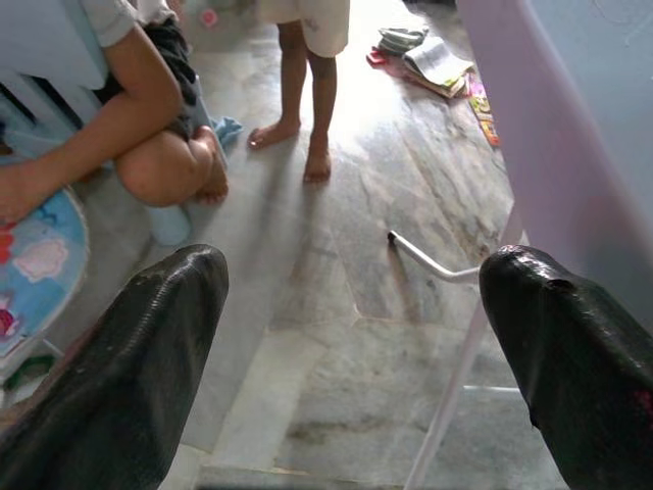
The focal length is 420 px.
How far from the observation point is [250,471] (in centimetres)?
69.9

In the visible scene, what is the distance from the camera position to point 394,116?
1.259m

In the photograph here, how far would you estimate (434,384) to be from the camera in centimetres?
80.9

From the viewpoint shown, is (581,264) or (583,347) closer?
(583,347)

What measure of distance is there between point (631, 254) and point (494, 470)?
30.61 inches

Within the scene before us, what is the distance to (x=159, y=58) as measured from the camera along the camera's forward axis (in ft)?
1.835

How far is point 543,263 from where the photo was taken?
0.276 feet

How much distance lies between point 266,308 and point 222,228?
8.91 inches

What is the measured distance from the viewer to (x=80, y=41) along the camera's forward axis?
0.475 m

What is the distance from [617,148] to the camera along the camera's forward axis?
117mm

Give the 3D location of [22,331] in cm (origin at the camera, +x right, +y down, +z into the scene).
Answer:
(-37.4, 10.5, 50.4)

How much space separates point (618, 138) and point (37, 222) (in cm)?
65.4

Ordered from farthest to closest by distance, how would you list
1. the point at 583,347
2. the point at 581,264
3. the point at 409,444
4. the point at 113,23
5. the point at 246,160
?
the point at 246,160 → the point at 409,444 → the point at 113,23 → the point at 581,264 → the point at 583,347

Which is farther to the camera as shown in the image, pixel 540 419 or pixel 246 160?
pixel 246 160

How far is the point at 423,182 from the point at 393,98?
361 mm

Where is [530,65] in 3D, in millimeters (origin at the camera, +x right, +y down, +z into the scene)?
(77, -69, 160)

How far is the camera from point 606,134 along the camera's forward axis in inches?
4.82

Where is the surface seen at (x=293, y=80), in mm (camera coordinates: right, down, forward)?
(-92, -409, 1032)

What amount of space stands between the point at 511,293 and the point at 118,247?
3.123 ft

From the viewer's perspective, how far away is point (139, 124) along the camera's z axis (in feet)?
1.877

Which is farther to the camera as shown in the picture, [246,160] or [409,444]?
[246,160]

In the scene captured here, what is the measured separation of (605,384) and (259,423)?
0.761 metres

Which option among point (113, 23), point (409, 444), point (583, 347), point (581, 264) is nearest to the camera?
point (583, 347)
